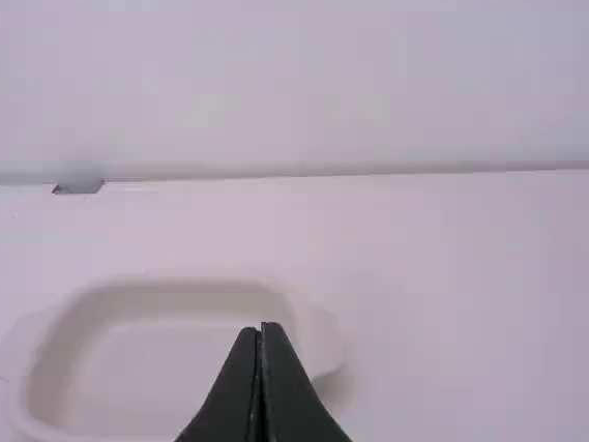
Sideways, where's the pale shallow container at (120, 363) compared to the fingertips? 111 mm left.
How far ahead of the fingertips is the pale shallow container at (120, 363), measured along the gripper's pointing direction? 159 mm.
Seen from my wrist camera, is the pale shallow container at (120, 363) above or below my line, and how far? 184 mm down.
